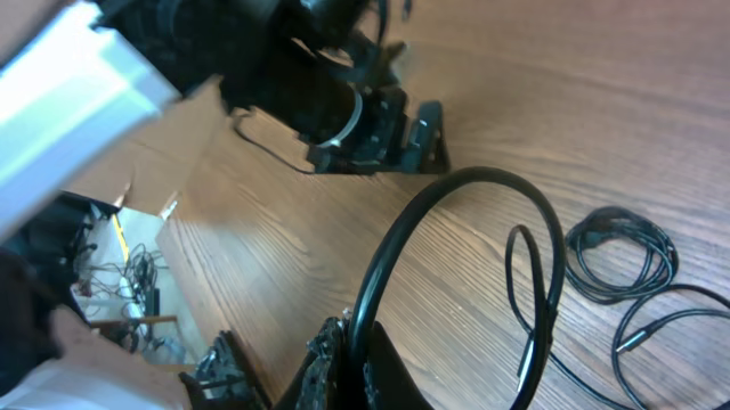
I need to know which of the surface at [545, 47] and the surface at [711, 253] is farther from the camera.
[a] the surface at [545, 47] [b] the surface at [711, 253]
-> [a]
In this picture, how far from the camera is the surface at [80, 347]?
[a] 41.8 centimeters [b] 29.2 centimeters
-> [b]
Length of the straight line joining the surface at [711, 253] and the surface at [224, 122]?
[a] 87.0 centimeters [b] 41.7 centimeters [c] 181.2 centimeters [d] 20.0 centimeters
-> [a]
